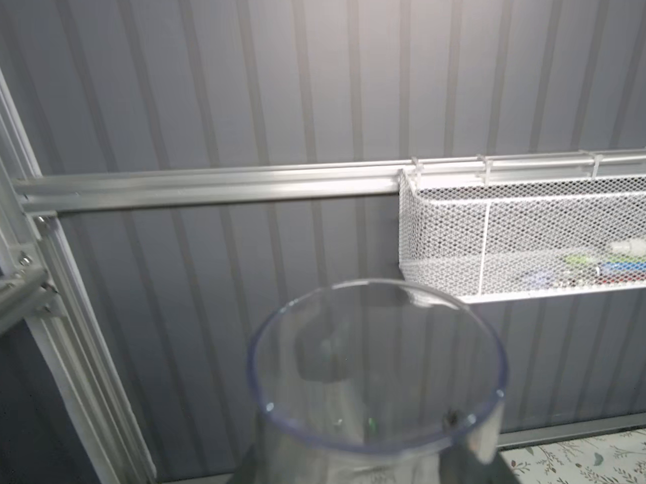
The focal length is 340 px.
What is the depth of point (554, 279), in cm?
37.0
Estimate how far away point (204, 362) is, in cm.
49.6
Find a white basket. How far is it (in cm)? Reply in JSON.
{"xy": [501, 237], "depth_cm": 34.5}
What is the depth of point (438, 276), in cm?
35.2
